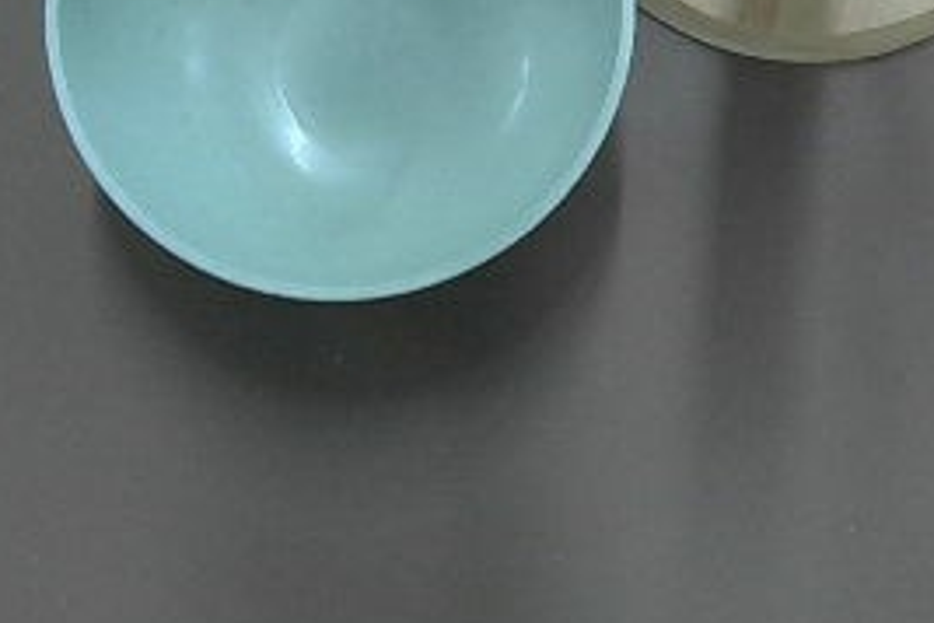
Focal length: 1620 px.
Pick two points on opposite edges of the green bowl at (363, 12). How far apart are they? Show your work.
Real span ≈ 13.4 cm
Endpoints: (47, 12), (631, 12)
Span in pixels = 631 - 47 = 584 px
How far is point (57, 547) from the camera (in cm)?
41.5
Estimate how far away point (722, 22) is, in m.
0.419
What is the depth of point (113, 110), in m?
0.379
